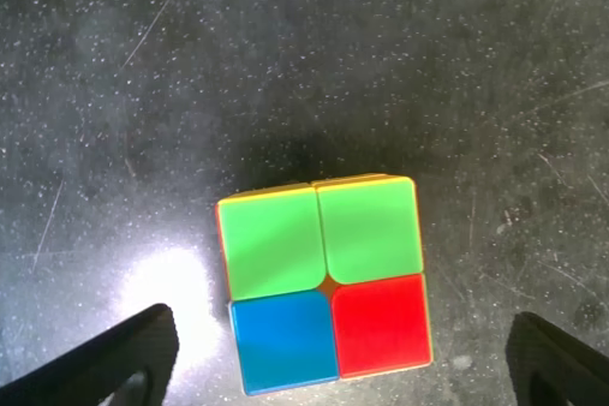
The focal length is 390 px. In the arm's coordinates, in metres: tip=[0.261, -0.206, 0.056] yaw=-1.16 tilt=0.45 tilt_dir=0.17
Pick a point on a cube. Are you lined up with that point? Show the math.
Cube: pixel (320, 280)
Going straight down, the gripper lands at: (343, 314)
Offset right in the image: about -0.006 m
Offset up in the image: about 0.008 m
Image right, in the arm's axes = (cos(yaw), sin(yaw)) = (cos(-1.16), sin(-1.16)) = (0.399, -0.917)
Image up, in the arm's axes = (-sin(yaw), cos(yaw)) = (0.917, 0.399)
Move = offset right * image right + offset up * image up = -0.006 * (0.399, -0.917) + 0.008 * (0.917, 0.399) = (0.005, 0.009) m
Goal = tip + move = (0.261, -0.206) + (0.005, 0.009) = (0.266, -0.197) m
Distance to move = sqrt(0.005^2 + 0.009^2) = 0.010 m
Lined up (within 0.02 m)? 0.010 < 0.02, so yes
